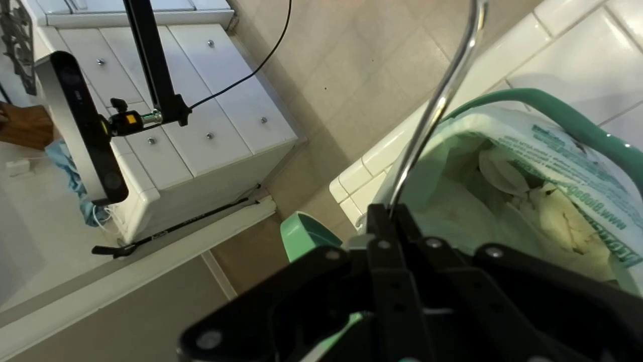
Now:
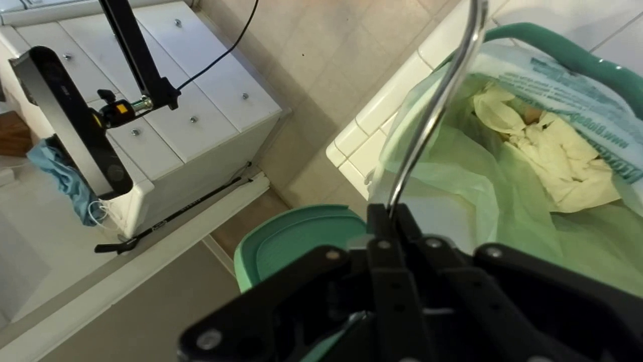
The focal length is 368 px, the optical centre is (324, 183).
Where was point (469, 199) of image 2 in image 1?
hidden
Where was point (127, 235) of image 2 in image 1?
[127, 240]
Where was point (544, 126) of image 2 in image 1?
[548, 192]
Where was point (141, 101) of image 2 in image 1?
[151, 114]
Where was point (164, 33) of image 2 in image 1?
[196, 52]
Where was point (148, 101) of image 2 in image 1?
[159, 115]
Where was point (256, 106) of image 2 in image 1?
[273, 131]
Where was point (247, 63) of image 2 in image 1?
[271, 89]
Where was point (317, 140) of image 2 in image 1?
[327, 172]
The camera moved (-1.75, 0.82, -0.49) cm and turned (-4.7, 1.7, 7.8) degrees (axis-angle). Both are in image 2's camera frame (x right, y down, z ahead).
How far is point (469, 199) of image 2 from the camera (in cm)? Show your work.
Match in image 1: hidden, so can't triangulate
Estimated depth ≈ 39.6 cm
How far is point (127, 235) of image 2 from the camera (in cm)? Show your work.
Match in image 1: (127, 240)
Lens distortion: small
Without the rotation = (127, 240) rotated by (4.7, -1.7, -7.8) degrees = (123, 237)
Disparity in x = 123 − 127 = -4 px, too small to triangulate
Estimated depth ≈ 157.7 cm
